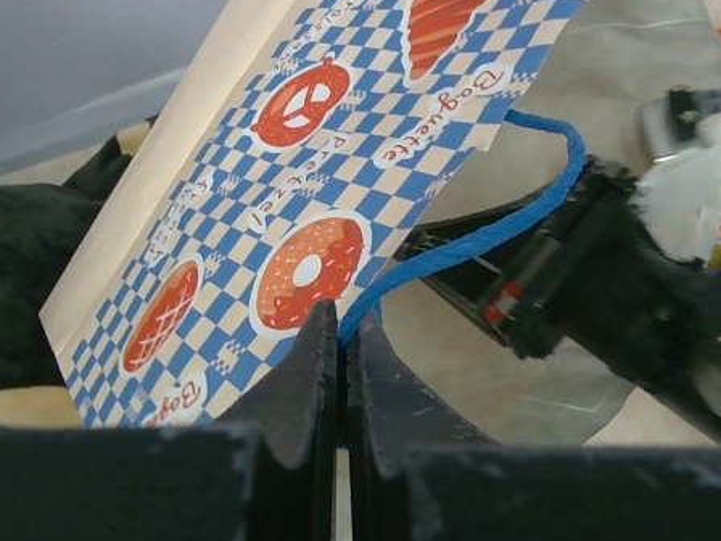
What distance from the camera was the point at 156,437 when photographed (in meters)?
0.035

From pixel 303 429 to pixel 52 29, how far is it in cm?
51.6

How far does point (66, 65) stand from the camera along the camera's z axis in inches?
20.55

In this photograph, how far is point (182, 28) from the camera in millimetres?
513

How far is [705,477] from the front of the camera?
0.033 m

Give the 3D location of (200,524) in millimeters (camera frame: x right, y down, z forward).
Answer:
(-8, 13, 32)

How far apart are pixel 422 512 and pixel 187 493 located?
0.012m

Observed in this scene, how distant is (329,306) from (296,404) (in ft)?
0.182

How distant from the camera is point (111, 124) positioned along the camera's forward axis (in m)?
0.580

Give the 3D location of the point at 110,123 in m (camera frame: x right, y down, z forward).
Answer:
(-0.237, -0.139, 0.580)

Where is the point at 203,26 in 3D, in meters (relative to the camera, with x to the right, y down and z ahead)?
(-0.133, -0.206, 0.517)

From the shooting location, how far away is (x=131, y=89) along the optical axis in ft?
1.851

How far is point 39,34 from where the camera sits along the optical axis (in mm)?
484

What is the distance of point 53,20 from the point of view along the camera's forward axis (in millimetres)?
476

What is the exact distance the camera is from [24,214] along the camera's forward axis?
0.425 m

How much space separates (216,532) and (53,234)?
44.6cm

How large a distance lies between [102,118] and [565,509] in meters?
0.621
